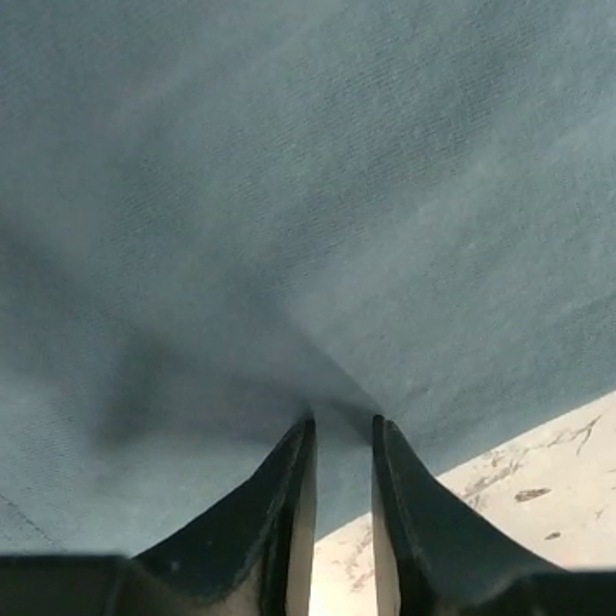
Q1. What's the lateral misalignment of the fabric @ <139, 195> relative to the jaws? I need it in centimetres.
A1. 3.0 to the left

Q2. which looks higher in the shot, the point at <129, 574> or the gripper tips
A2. the gripper tips

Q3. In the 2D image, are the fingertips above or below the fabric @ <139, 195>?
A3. below

